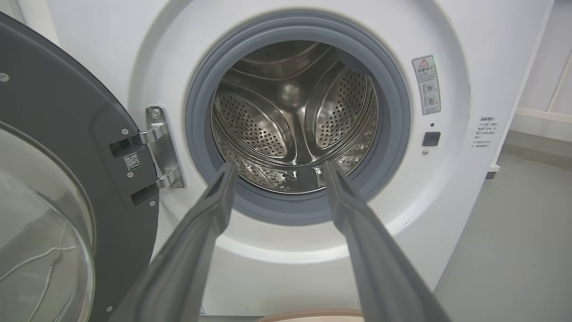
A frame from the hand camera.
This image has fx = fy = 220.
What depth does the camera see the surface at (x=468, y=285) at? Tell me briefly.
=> 0.593m, roughly.
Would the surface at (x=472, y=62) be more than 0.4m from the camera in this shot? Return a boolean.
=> False
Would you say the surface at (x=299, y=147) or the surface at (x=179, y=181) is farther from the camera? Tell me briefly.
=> The surface at (x=299, y=147), it's more distant.
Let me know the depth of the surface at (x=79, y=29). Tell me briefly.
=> Its depth is about 0.259m.
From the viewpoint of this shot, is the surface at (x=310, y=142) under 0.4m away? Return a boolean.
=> False
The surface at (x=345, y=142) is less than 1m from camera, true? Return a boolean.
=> True
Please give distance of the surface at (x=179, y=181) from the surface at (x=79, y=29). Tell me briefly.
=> Approximately 0.246m.
